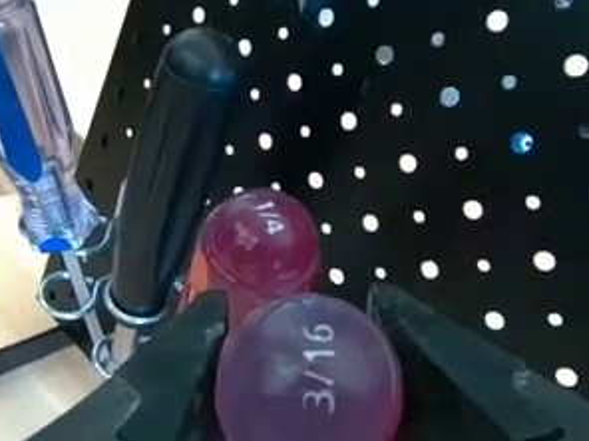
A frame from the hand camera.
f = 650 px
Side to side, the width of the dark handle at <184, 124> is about 1.0 inches.
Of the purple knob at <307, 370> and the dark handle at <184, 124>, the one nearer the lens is the purple knob.
